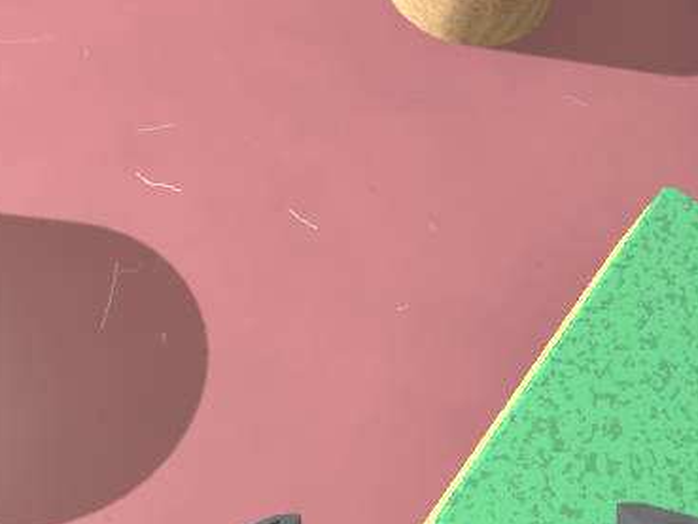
The depth of the spot at pixel <613, 199> is 9.6 in.
The depth at the spot at pixel <231, 52> is 10.2 in.
The depth at the spot at pixel <630, 23> is 10.9 in.
The spot at pixel <447, 53> sits 10.4 in from the camera.
The distance between the lens and the spot at pixel <284, 99> is 9.9 in.
Between the sponge @ <664, 420> and the spot at pixel <244, 89>, the one closer to the camera is the sponge @ <664, 420>.
The real-world distance between the spot at pixel <284, 99> and the sponge @ <664, 420> is approximately 5.8 in.
